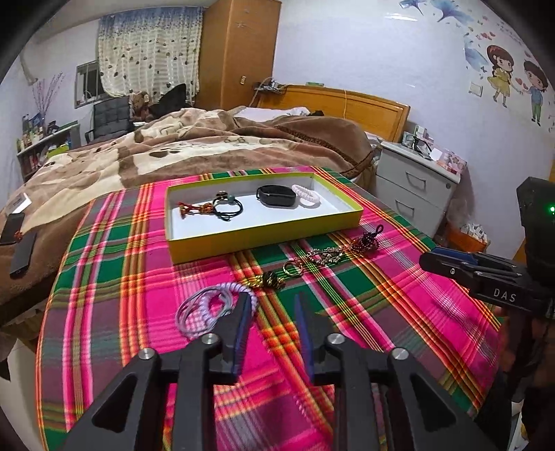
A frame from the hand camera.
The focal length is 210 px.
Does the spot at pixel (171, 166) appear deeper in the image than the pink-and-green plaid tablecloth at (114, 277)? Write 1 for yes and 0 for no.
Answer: 1
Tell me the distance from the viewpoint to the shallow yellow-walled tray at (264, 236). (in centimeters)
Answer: 25.3 centimetres
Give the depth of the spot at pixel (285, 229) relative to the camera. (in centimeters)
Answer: 26.2 centimetres
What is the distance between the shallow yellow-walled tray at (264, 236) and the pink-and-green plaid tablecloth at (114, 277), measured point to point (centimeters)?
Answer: 18.7 centimetres
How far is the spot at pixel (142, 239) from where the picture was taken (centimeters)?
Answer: 24.9 centimetres
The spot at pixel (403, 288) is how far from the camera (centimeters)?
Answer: 22.9 centimetres
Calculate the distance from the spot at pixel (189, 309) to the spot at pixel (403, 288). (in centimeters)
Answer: 24.6 centimetres
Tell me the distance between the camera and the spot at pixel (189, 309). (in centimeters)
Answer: 17.7 centimetres
